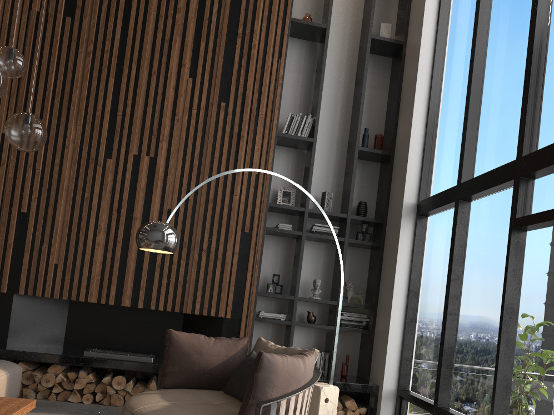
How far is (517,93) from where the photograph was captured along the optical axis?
4173 mm

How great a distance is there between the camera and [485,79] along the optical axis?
4.74m

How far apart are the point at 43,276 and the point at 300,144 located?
3.20 metres

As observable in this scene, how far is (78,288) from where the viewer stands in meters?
4.96

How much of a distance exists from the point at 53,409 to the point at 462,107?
4902 mm

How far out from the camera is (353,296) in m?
5.72

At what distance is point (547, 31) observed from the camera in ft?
13.0

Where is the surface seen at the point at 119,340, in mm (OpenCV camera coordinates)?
(-1787, 1497, 5346)

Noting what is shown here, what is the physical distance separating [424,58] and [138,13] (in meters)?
3.15

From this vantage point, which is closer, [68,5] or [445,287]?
[445,287]

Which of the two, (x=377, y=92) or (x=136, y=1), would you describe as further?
(x=377, y=92)

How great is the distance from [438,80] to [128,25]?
341 centimetres

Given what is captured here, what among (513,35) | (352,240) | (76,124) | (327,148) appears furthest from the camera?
(327,148)

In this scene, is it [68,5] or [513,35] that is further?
[68,5]

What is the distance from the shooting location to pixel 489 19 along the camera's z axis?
4899mm

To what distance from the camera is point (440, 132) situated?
17.9ft

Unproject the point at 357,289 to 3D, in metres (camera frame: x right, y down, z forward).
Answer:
(1.00, 1.01, 5.94)

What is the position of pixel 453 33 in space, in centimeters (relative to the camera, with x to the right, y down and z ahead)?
(190, -184, 562)

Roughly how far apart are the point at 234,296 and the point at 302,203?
1430mm

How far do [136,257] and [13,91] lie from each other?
6.81 feet

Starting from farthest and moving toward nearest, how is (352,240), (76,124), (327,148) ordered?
1. (327,148)
2. (352,240)
3. (76,124)

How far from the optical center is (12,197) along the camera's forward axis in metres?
5.03

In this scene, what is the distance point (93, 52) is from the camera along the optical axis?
17.8 ft
